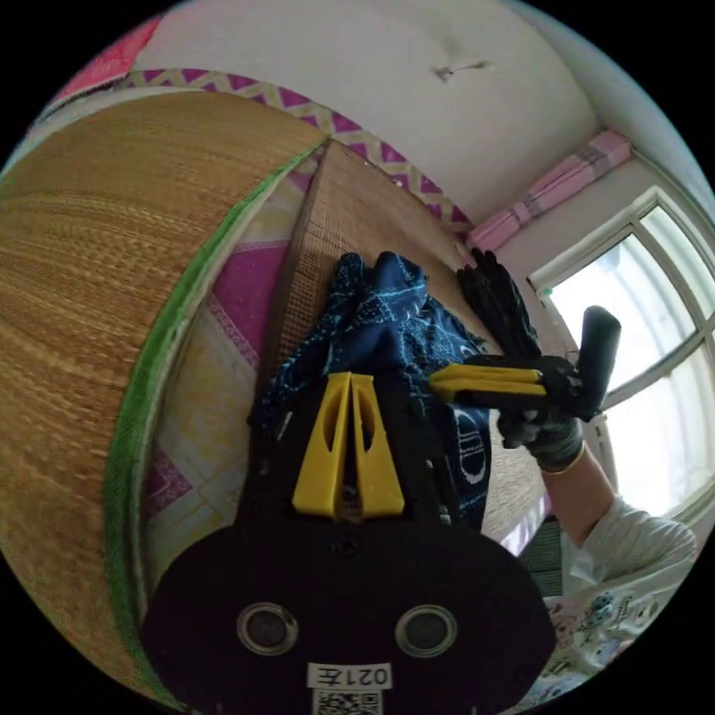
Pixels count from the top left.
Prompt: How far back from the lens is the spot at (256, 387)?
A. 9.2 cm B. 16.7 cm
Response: B

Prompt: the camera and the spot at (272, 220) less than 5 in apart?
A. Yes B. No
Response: B

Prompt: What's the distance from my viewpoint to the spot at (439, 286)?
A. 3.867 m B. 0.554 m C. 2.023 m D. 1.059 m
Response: B

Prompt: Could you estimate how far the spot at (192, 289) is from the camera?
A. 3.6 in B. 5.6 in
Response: B

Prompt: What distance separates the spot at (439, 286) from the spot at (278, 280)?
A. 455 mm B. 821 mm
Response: A

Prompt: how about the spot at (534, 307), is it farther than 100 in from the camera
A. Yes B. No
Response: B

